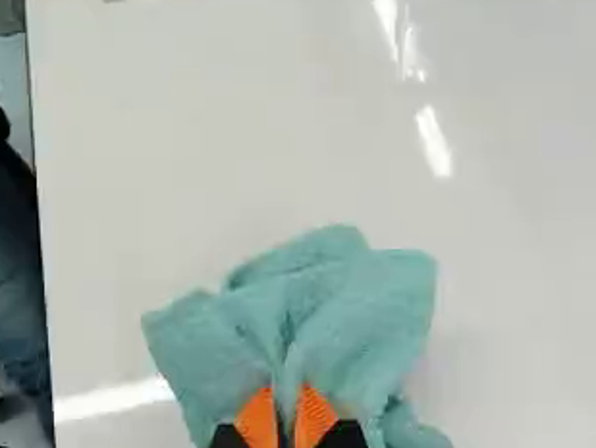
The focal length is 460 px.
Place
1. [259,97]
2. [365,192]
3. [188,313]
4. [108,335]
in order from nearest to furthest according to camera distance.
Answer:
1. [188,313]
2. [108,335]
3. [365,192]
4. [259,97]

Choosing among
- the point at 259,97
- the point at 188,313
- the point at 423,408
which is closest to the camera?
the point at 188,313

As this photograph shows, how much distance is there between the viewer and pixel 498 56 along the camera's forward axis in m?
0.382

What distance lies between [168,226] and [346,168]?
129 mm

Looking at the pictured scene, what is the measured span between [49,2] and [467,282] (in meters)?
0.411

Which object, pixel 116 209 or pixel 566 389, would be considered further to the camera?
pixel 116 209

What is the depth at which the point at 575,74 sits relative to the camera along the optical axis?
0.371m

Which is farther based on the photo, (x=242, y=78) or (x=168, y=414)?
(x=242, y=78)

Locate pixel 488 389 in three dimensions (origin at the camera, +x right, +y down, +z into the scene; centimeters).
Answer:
(11.3, 9.6, 26.0)

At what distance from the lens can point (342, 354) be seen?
17.7 centimetres

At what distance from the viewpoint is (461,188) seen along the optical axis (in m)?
0.328

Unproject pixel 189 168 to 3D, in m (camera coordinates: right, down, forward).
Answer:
(-0.077, -0.037, 0.344)

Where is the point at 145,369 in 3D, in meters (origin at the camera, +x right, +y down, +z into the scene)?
(-0.095, 0.089, 0.271)

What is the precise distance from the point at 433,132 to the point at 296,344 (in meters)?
0.230

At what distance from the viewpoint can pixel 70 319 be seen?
0.289m

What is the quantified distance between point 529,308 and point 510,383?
50 mm

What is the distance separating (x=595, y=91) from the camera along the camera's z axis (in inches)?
14.30

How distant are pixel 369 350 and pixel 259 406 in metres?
0.055

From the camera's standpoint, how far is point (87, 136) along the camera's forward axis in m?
0.361

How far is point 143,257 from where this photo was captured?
12.20 inches

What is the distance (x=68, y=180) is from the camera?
343 mm

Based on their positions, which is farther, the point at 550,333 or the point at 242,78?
the point at 242,78

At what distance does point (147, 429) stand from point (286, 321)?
138 millimetres
